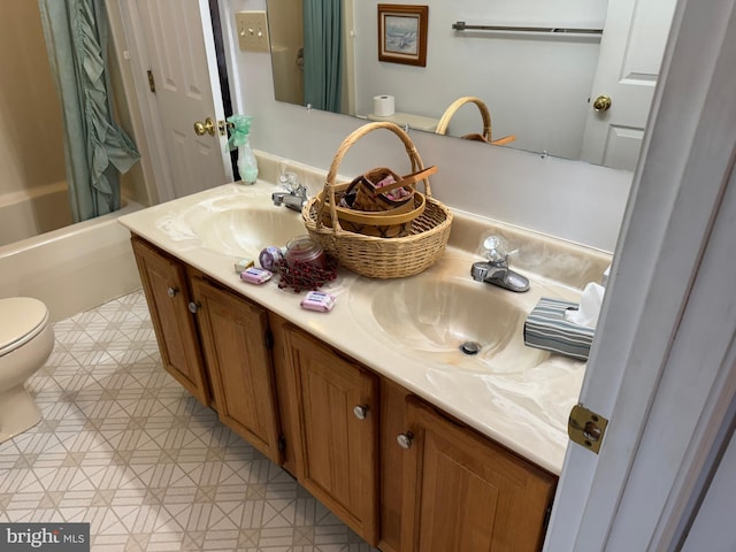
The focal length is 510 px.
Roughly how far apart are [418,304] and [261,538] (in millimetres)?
840

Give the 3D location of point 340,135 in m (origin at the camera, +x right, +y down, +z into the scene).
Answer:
(-0.08, -0.42, 1.53)

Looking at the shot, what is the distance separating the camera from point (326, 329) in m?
1.01

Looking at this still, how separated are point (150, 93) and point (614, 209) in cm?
192

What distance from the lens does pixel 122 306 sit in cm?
247

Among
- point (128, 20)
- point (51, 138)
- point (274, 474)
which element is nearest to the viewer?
point (274, 474)

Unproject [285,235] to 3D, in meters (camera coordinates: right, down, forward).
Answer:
(-0.25, -0.12, 1.56)

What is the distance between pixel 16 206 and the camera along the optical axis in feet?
8.86

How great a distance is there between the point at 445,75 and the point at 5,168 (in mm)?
2533

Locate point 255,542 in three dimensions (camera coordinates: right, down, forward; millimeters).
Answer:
(-317, 752, 1440)

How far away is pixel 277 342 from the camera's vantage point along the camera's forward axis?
122 cm

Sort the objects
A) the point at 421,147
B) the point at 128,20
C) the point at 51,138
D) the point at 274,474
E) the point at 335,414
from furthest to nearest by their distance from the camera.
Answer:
the point at 51,138 → the point at 128,20 → the point at 274,474 → the point at 421,147 → the point at 335,414

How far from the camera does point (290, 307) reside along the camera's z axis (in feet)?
3.57

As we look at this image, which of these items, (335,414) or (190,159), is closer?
(335,414)

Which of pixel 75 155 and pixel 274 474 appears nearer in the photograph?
pixel 274 474

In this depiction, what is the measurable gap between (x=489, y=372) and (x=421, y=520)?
34cm

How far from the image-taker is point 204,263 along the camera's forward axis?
1.27m

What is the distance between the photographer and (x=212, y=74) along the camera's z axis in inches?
65.2

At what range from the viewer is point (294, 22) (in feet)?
4.95

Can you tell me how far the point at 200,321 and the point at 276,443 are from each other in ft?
1.31

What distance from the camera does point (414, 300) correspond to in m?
1.18

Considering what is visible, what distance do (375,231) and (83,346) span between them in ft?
5.56

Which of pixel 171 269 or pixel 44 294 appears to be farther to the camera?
pixel 44 294
